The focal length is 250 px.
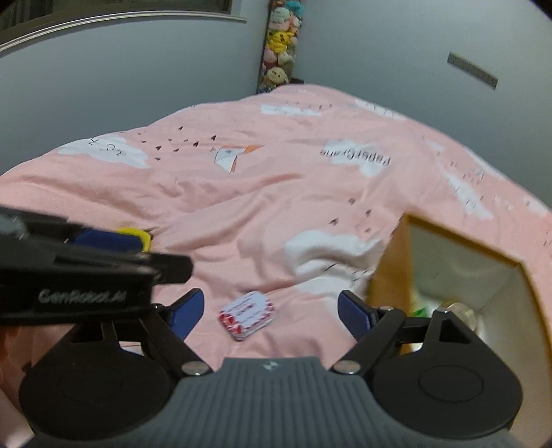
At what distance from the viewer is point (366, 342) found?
0.07 metres

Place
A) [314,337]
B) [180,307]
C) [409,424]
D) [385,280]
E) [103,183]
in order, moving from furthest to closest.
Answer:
[103,183] > [385,280] > [314,337] > [180,307] > [409,424]

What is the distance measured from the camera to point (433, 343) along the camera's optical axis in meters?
0.06

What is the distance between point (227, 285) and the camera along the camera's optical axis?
31.9 cm

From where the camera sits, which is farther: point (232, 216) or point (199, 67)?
point (199, 67)

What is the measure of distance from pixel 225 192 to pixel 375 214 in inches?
10.64

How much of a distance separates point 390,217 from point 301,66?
79.67 inches

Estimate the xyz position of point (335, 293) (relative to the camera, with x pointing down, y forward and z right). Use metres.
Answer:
(0.076, 0.311, 0.080)

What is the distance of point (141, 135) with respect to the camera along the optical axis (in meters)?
0.52

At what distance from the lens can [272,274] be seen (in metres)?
0.33

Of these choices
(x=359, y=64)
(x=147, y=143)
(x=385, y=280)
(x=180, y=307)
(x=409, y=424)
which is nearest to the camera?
(x=409, y=424)

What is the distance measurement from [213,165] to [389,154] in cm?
41.3

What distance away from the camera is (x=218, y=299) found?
0.31m

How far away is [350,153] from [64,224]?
59.1 centimetres

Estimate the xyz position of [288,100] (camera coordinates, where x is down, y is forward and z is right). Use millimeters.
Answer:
(-511, 909, 66)

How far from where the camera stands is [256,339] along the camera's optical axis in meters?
0.25

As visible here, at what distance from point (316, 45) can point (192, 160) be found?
1958mm

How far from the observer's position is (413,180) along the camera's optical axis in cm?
51.0

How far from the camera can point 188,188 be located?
41.9cm

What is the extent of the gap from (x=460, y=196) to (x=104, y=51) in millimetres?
1604

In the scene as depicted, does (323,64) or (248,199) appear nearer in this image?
(248,199)

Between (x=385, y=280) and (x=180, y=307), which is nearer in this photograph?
(x=180, y=307)

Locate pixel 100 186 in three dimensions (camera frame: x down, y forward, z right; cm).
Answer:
(-6.6, 31.2, -24.7)
